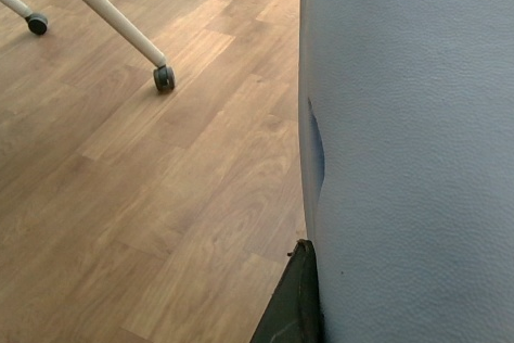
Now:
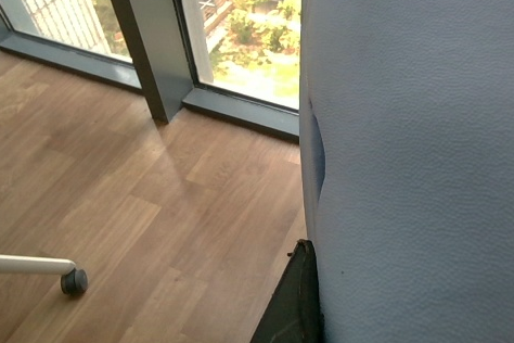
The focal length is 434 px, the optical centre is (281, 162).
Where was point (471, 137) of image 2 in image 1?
moved
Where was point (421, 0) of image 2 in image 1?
moved
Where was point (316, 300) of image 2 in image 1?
on the gripper
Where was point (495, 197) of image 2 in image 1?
moved
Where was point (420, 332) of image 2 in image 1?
on the gripper
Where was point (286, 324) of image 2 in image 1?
on the gripper
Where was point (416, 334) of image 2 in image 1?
on the gripper
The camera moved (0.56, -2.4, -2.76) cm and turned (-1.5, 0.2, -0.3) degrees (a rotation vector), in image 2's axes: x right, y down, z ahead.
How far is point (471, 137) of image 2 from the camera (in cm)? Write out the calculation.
In image 1: it moved, so can't triangulate
Depth by eye ≈ 6.6 cm
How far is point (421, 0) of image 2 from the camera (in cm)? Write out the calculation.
In image 1: it moved, so can't triangulate
Depth by eye ≈ 7.7 cm
